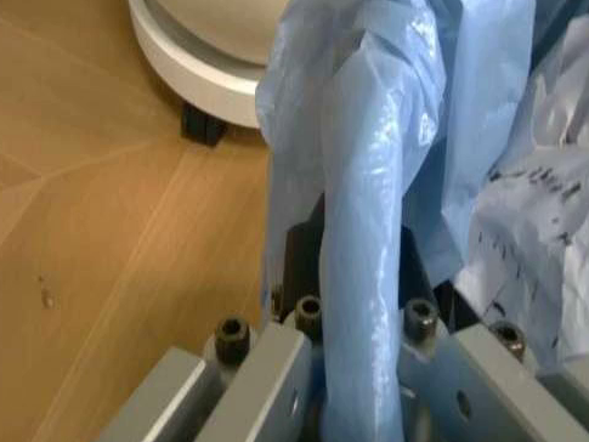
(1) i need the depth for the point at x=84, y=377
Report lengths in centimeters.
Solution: Approximately 42.3 cm
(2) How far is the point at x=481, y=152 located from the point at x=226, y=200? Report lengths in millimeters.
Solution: Approximately 405 mm
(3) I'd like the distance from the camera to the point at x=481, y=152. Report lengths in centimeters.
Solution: Approximately 13.2 cm
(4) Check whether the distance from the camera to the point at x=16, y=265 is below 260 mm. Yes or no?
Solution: No
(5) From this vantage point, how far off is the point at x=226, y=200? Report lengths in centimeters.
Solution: Approximately 50.9 cm
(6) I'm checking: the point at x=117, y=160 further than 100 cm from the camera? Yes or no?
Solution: No
